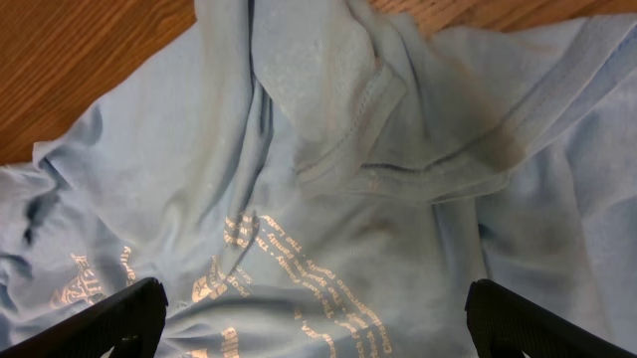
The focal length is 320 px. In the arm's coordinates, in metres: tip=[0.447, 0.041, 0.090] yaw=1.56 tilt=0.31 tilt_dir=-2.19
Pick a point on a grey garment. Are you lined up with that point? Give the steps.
Grey garment: pixel (328, 165)
Going straight down, the gripper lands at: (359, 199)
Offset right in the picture: about -0.017 m
Offset up in the picture: about 0.019 m
Picture right, in the arm's axes = (cos(yaw), sin(yaw)) = (cos(1.56), sin(1.56)) = (0.011, 1.000)
Picture up, in the arm's axes = (-sin(yaw), cos(yaw)) = (-1.000, 0.011)
Move = offset right * picture right + offset up * picture up = -0.017 * (0.011, 1.000) + 0.019 * (-1.000, 0.011) = (-0.019, -0.017) m
Goal = tip + move = (0.447, 0.041) + (-0.019, -0.017) = (0.428, 0.024) m
Distance to move = sqrt((-0.019)^2 + (-0.017)^2) = 0.025 m
Lined up (within 0.02 m)? 0.025 >= 0.02, so no
